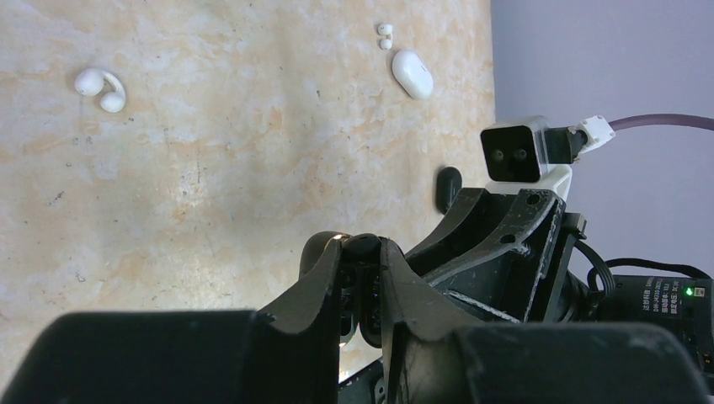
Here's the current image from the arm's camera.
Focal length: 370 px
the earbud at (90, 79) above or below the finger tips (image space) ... Above.
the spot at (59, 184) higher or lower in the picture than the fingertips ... Higher.
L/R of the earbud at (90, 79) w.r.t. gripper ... Left.
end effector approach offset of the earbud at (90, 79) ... 11.6 centimetres.
